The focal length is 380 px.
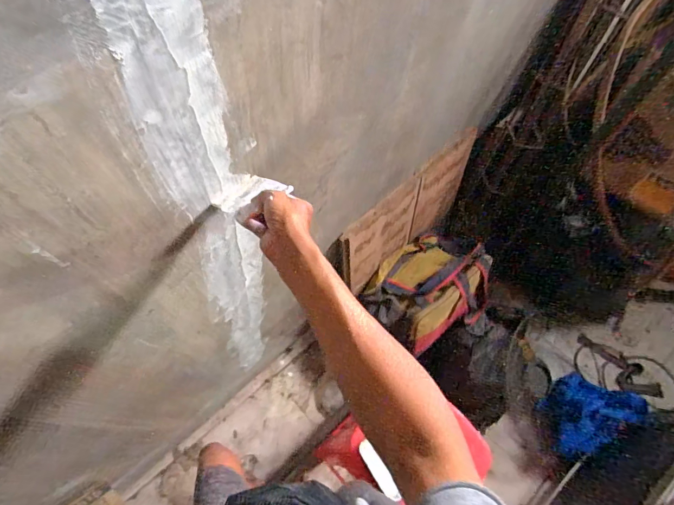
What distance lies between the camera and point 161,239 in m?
0.496

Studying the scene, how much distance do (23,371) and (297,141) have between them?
1.656 ft

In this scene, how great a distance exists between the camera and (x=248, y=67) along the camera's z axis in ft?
1.361

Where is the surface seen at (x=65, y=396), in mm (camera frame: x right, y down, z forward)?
(-441, 234, 575)

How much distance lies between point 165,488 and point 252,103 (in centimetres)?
123.4

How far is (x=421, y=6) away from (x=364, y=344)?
0.521 meters

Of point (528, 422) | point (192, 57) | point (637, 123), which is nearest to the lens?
point (192, 57)

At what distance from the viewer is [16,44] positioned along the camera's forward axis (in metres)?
0.250

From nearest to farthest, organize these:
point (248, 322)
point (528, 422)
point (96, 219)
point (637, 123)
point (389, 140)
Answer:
1. point (96, 219)
2. point (389, 140)
3. point (248, 322)
4. point (637, 123)
5. point (528, 422)

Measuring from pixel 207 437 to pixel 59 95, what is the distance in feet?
3.929

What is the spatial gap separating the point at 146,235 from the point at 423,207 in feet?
2.890

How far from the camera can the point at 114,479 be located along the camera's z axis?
0.962 m

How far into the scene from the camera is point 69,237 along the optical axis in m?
0.384

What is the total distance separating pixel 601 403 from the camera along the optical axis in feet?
3.831

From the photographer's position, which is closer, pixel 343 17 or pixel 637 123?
pixel 343 17

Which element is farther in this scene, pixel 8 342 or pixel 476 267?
pixel 476 267

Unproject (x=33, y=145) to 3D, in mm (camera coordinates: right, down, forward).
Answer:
(-258, -91, 297)

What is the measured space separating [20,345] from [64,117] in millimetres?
319

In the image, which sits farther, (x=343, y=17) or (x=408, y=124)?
(x=408, y=124)

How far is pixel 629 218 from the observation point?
1.158 m

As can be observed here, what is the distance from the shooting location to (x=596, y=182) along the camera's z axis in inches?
43.28

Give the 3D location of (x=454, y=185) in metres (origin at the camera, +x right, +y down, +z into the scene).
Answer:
(0.374, -0.219, 1.298)

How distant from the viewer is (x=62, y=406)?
581 millimetres
